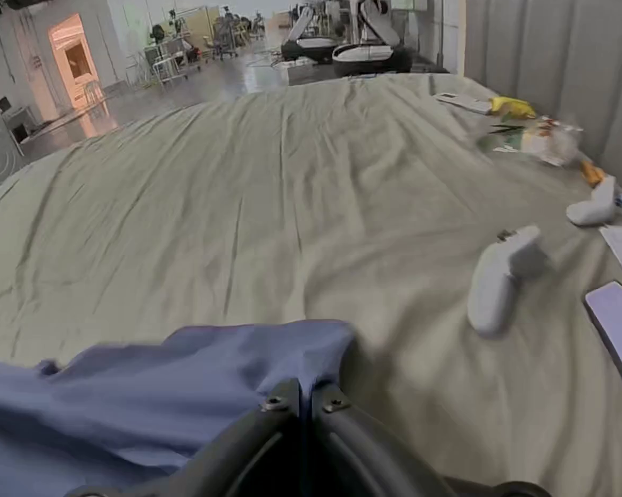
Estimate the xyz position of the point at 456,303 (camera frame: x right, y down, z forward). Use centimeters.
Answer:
(13.6, 5.1, 25.9)

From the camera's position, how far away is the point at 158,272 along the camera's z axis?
331 mm

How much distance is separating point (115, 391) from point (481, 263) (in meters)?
0.359

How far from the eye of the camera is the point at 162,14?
15.087 feet

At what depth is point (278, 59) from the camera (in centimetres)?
415.6

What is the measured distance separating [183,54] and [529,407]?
6628mm

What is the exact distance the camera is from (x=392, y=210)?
36.5cm

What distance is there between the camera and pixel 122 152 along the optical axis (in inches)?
26.62

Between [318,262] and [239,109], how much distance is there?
2.058ft

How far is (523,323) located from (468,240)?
0.380ft

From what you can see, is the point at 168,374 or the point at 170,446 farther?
the point at 168,374

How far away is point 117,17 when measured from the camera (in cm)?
436.0

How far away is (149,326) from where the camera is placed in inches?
10.86

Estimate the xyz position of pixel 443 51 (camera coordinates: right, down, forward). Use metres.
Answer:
(1.438, -2.132, 2.619)

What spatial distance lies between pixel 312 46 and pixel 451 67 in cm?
165.9

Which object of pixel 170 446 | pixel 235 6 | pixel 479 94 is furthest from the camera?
pixel 235 6

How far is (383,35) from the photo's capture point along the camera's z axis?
7.389 feet

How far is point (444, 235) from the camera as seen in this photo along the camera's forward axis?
0.324 metres

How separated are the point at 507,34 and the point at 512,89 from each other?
15.3 cm

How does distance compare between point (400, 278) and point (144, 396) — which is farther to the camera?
point (400, 278)

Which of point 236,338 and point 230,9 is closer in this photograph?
point 236,338

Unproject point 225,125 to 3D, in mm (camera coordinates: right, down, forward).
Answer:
(-204, -296, 671)

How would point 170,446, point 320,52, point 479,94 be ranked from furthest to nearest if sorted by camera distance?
1. point 320,52
2. point 479,94
3. point 170,446
